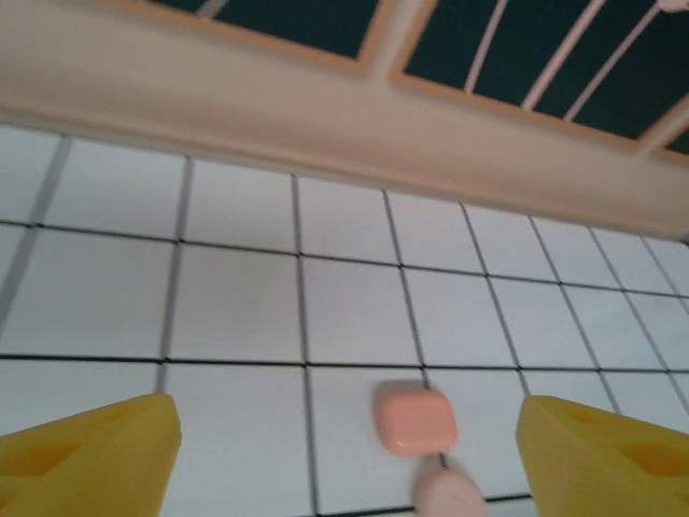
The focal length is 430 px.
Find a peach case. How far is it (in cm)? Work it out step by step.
Location: (415, 420)
Endpoints: (412, 391), (419, 455)
Size in pixels = √((419 − 412)² + (455 − 391)²) = 64 px
Actual size ≈ 4.4 cm
Depth = focal length × actual size / size in pixels = 430 × 4.4 / 64 = 29.6 cm
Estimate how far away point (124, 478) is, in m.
0.073
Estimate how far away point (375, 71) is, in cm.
38.5
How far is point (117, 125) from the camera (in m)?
0.389
